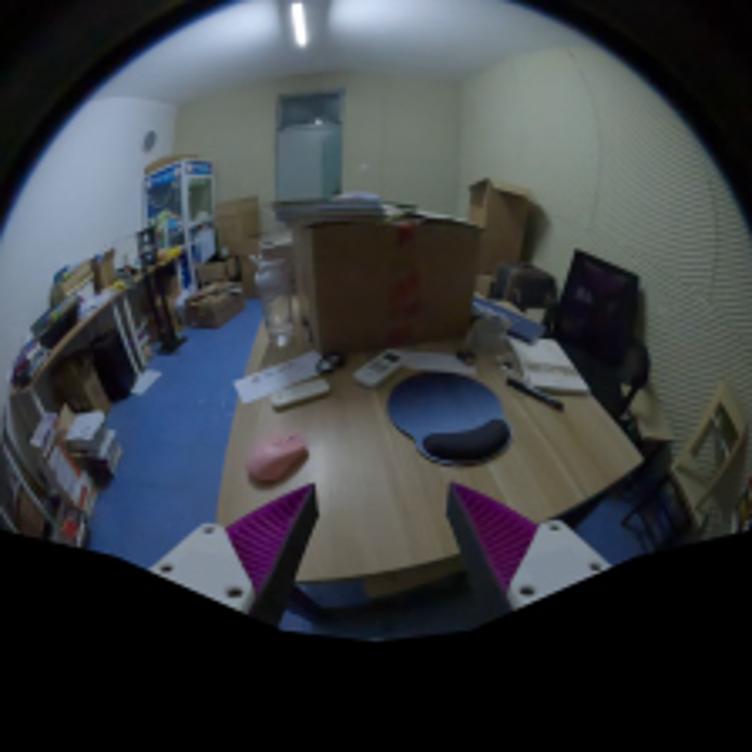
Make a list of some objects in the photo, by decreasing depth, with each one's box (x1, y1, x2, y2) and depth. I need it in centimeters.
- large cardboard box: [195, 255, 242, 285], 279.5 cm
- large cardboard box: [215, 198, 262, 255], 268.8 cm
- large cardboard box: [185, 282, 245, 329], 242.5 cm
- large cardboard box: [467, 178, 530, 275], 186.0 cm
- white paper sheet: [131, 369, 161, 396], 181.8 cm
- black office chair: [544, 248, 651, 426], 124.1 cm
- white paper sheet: [393, 349, 477, 376], 70.0 cm
- open notebook: [510, 339, 591, 393], 66.0 cm
- white remote control: [352, 349, 400, 386], 64.1 cm
- clear plastic bottle: [252, 255, 292, 349], 63.5 cm
- large cardboard box: [292, 218, 480, 352], 60.8 cm
- white paper sheet: [235, 352, 319, 403], 59.7 cm
- white remote control: [272, 379, 329, 410], 57.1 cm
- blue mouse pad: [386, 373, 510, 467], 52.1 cm
- pink computer mouse: [245, 433, 309, 483], 41.7 cm

